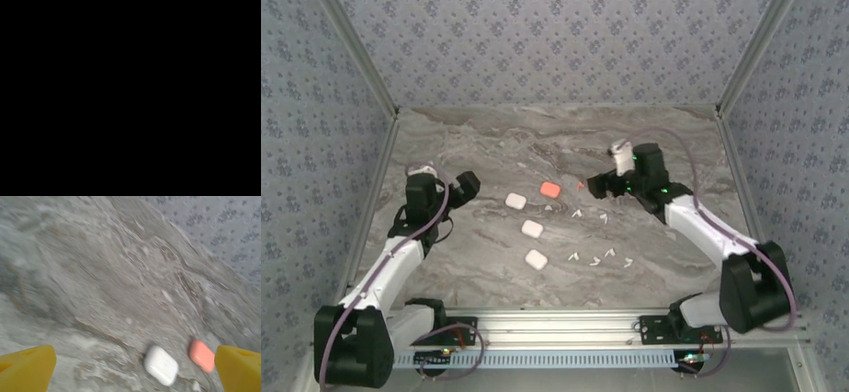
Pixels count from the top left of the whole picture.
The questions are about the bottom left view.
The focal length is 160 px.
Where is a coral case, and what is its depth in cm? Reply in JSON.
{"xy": [201, 355], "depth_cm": 30.6}
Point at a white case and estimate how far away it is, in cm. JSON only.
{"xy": [161, 365], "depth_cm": 24.4}
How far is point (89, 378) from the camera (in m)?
0.203
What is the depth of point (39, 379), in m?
0.080
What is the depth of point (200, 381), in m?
0.303
